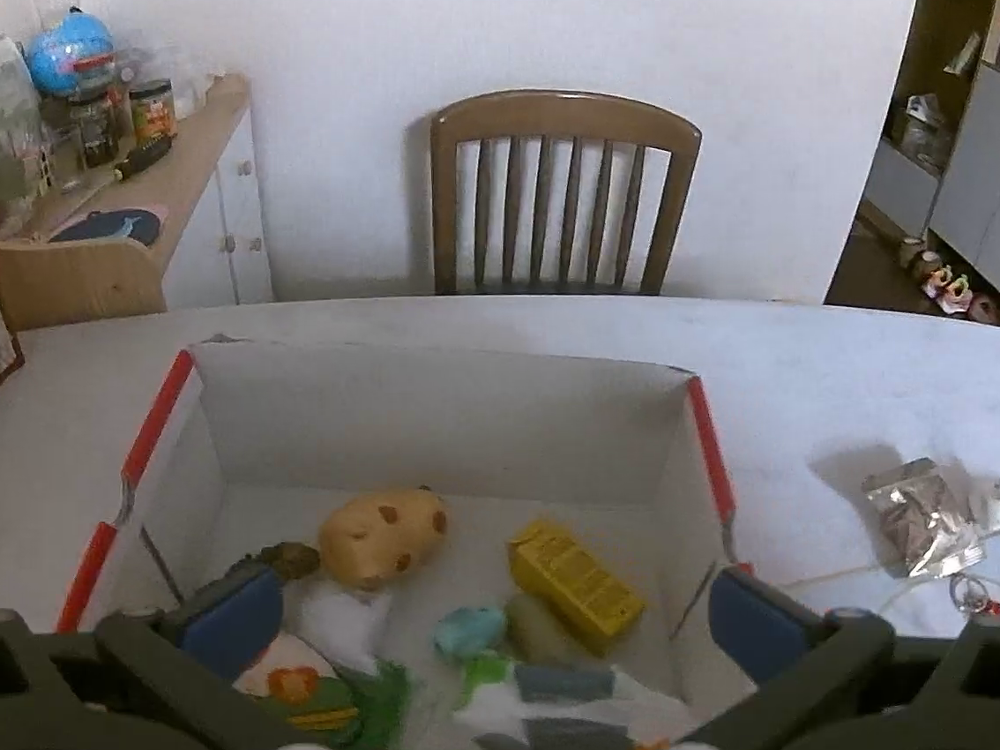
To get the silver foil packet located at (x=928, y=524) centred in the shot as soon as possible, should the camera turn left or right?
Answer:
Right.
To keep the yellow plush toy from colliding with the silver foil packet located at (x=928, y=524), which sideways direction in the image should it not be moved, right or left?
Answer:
Right.
